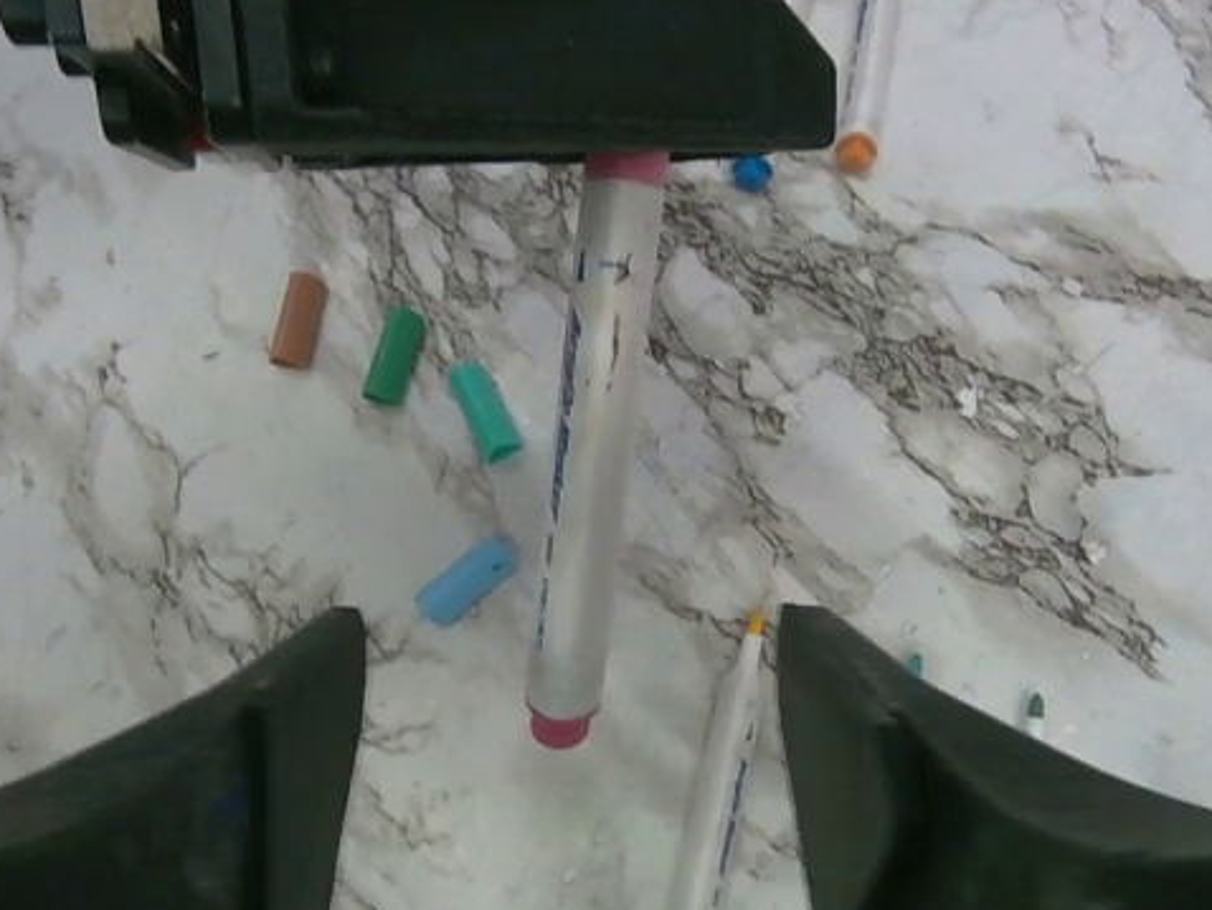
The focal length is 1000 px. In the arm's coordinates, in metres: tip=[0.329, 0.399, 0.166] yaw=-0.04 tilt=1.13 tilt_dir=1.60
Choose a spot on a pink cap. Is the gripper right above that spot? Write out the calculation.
Pink cap: pixel (571, 731)
Where the gripper would land: (593, 638)
Error right in the image ≈ -0.004 m
Error up in the image ≈ -0.015 m
Image right, in the arm's axes = (cos(yaw), sin(yaw)) = (cos(-0.04), sin(-0.04)) = (0.999, -0.040)
Image up, in the arm's axes = (-sin(yaw), cos(yaw)) = (0.040, 0.999)
Move = error right · image right + error up · image up = -0.004 · (0.999, -0.040) + (-0.015) · (0.040, 0.999) = (-0.005, -0.015) m
Goal = tip + move = (0.329, 0.399) + (-0.005, -0.015) = (0.324, 0.384) m
Length of the move = √((-0.005)² + (-0.015)²) = 0.016 m
Lined up (within 0.02 m)? 0.016 < 0.02, so yes
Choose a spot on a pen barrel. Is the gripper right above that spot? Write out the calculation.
Pen barrel: pixel (617, 249)
Where the gripper would land: (593, 638)
Error right in the image ≈ 0.009 m
Error up in the image ≈ 0.052 m
Image right, in the arm's axes = (cos(yaw), sin(yaw)) = (cos(-0.04), sin(-0.04)) = (0.999, -0.040)
Image up, in the arm's axes = (-sin(yaw), cos(yaw)) = (0.040, 0.999)
Move = error right · image right + error up · image up = 0.009 · (0.999, -0.040) + 0.052 · (0.040, 0.999) = (0.011, 0.052) m
Goal = tip + move = (0.329, 0.399) + (0.011, 0.052) = (0.340, 0.451) m
Length of the move = √(0.011² + 0.052²) = 0.053 m
Lined up (within 0.02 m)? 0.053 ≥ 0.02, so no
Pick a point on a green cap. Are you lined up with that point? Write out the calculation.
Green cap: pixel (401, 338)
Where the gripper would land: (593, 638)
Error right in the image ≈ -0.078 m
Error up in the image ≈ 0.108 m
Image right, in the arm's axes = (cos(yaw), sin(yaw)) = (cos(-0.04), sin(-0.04)) = (0.999, -0.040)
Image up, in the arm's axes = (-sin(yaw), cos(yaw)) = (0.040, 0.999)
Move = error right · image right + error up · image up = -0.078 · (0.999, -0.040) + 0.108 · (0.040, 0.999) = (-0.074, 0.111) m
Goal = tip + move = (0.329, 0.399) + (-0.074, 0.111) = (0.255, 0.510) m
Length of the move = √((-0.074)² + 0.111²) = 0.133 m
Lined up (within 0.02 m)? 0.133 ≥ 0.02, so no
